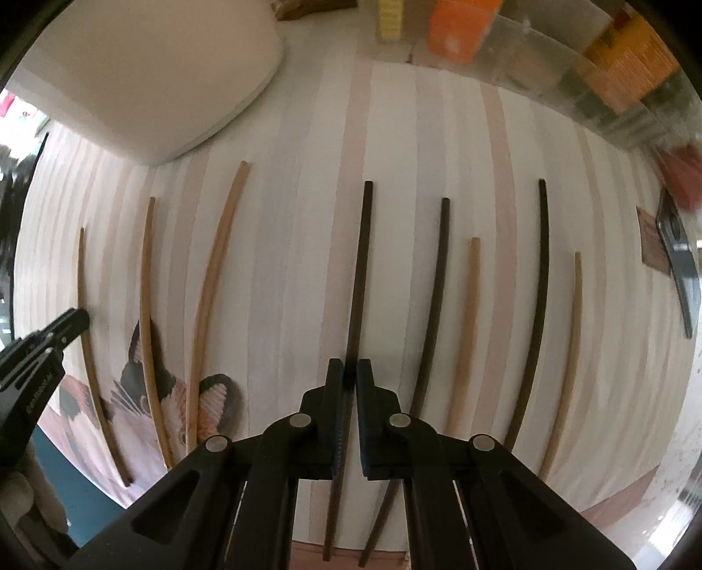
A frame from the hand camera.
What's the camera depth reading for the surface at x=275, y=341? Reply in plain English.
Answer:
Approximately 12.7 cm.
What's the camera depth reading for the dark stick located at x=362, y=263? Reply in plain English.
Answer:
Approximately 12.4 cm.
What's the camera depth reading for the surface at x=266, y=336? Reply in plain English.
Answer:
Approximately 12.8 cm.
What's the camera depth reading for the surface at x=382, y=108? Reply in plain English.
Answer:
Approximately 12.6 cm.
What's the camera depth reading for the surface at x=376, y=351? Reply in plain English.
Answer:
Approximately 12.2 cm.
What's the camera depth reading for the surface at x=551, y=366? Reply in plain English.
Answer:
Approximately 11.7 cm.
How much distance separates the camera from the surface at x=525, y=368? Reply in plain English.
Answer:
The depth is 11.8 cm.
